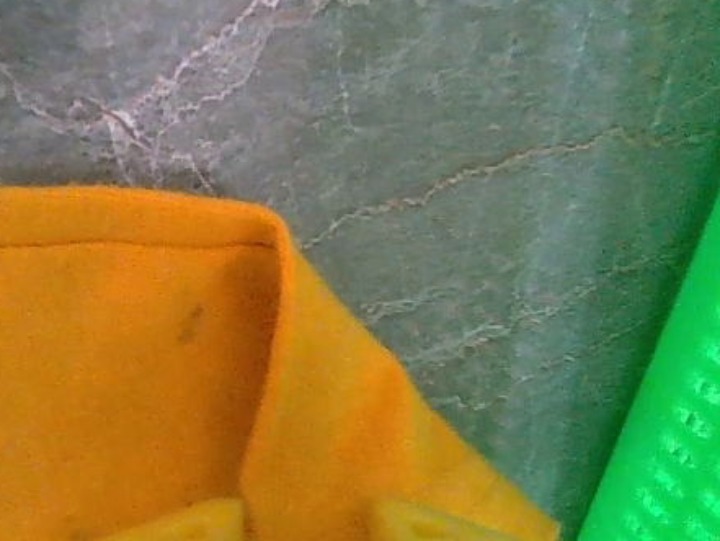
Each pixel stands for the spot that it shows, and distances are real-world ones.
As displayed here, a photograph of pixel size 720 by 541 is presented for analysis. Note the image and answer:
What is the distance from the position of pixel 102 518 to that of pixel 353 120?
2.53 inches

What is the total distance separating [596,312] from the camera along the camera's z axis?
0.438 feet

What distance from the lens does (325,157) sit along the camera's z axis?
85 millimetres

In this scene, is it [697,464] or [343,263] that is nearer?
[343,263]

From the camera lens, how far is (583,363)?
0.455 feet

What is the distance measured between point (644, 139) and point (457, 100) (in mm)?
45

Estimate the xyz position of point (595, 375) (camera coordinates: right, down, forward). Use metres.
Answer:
(0.051, 0.023, 0.143)

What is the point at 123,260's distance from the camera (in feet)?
0.237

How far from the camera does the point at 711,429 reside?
126mm

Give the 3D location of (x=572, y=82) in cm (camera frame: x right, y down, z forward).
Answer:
(3.3, -3.0, 10.4)

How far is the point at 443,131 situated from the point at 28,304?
2.37 inches

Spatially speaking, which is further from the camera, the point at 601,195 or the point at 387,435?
the point at 601,195

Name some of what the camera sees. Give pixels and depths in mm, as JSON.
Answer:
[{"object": "orange cloth", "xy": [8, 358], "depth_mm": 69}]

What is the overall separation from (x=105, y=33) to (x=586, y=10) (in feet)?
0.234

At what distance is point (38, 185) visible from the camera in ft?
0.219

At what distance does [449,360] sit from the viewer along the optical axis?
11.5 cm

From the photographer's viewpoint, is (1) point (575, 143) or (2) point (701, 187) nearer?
(1) point (575, 143)

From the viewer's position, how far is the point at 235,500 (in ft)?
0.279
